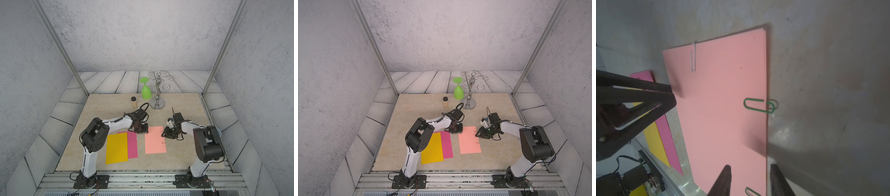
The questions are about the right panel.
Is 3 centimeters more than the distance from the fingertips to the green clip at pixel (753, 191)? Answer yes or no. no
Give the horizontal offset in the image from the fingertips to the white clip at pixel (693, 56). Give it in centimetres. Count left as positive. 5.9
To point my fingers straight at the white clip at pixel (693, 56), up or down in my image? up
